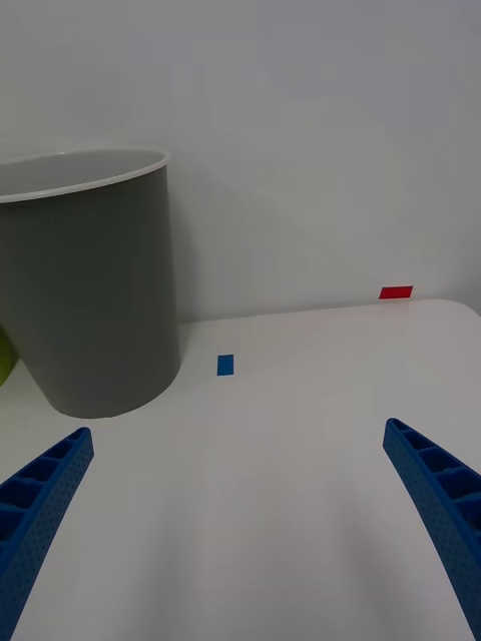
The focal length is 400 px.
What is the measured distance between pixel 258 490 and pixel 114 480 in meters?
0.123

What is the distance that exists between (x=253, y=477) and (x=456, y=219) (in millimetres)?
403

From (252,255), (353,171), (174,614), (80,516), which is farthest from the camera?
(252,255)

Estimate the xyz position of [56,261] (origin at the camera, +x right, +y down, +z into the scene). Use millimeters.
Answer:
(-134, -46, 293)

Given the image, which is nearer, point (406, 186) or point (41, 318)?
point (41, 318)

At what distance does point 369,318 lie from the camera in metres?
0.521

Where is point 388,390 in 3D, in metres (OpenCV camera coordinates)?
(0.157, 0.069, 0.405)

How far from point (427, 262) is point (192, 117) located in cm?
34.8

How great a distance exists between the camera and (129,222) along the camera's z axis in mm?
309

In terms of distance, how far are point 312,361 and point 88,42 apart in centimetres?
39.5

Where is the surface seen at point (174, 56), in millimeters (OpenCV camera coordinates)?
(-60, -262, 381)

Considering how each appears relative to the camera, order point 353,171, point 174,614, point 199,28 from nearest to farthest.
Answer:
point 174,614 < point 199,28 < point 353,171

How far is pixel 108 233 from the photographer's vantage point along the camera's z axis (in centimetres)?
29.9

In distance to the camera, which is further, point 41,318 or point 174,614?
point 41,318

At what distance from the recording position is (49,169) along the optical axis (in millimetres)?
419

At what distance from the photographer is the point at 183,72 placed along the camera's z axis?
15.32 inches

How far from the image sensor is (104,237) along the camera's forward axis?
0.299 meters

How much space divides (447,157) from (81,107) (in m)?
0.406

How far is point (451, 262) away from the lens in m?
0.524

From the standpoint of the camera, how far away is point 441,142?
43.8 centimetres

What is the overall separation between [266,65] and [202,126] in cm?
8.6

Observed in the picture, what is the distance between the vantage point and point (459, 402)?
0.385 m

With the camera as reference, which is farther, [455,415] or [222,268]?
[222,268]
